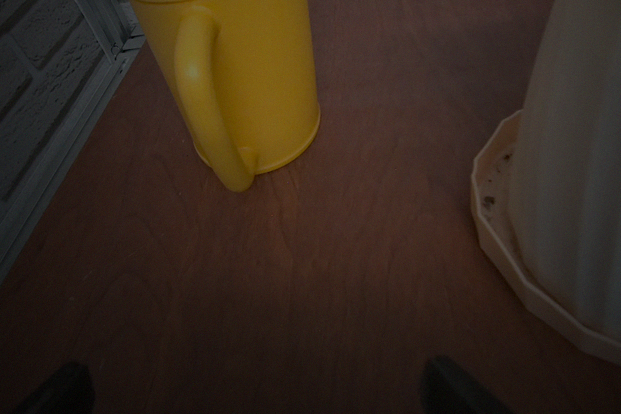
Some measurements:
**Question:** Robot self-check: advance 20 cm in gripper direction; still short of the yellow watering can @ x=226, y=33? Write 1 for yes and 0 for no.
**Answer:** 0

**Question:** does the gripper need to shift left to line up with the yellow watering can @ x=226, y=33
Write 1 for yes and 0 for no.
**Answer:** 1

